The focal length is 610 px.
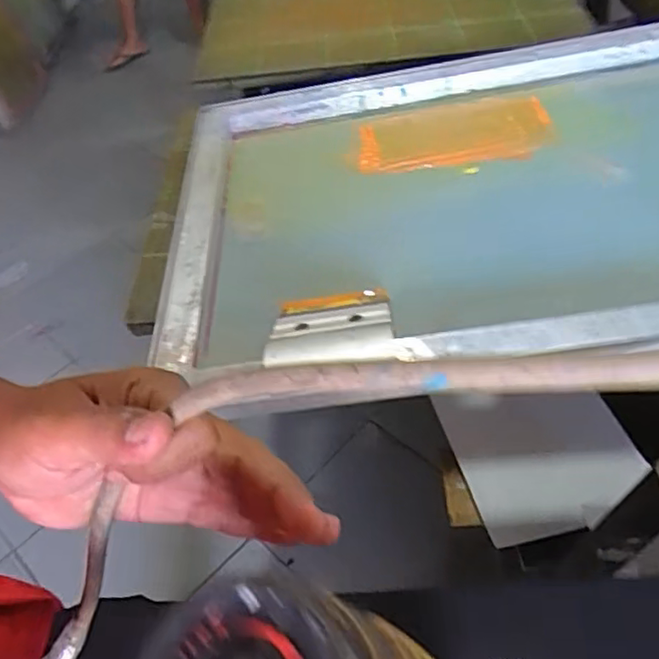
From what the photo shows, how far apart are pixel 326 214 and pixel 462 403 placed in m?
0.634

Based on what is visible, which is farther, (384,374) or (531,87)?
(531,87)

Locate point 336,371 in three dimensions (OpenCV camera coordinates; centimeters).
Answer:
(0.2, 1.2, 17.2)

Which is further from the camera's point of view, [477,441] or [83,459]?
[477,441]

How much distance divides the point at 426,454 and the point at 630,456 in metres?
0.355

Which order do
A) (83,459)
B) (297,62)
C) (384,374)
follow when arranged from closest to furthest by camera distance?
(384,374), (83,459), (297,62)

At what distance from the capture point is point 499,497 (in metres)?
1.106

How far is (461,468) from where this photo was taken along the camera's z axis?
113.2 cm

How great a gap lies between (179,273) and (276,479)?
0.382 metres

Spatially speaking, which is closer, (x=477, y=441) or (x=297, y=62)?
(x=297, y=62)

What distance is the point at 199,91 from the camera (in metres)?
0.902

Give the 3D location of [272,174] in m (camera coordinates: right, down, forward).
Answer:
(-0.066, -0.180, 0.707)

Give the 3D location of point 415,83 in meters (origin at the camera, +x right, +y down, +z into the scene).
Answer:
(0.104, -0.298, 0.741)

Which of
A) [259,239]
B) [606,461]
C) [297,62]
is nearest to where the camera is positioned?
[259,239]

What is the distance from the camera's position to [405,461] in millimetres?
1148

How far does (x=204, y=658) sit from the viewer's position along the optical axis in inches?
6.48

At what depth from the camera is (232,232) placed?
656mm

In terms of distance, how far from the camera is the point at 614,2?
96.6cm

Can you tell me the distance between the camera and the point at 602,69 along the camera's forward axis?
2.367 feet

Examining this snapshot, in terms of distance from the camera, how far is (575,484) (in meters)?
1.077

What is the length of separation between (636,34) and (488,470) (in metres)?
0.740

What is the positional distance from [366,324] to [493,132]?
32.9cm

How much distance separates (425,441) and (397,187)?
620 mm
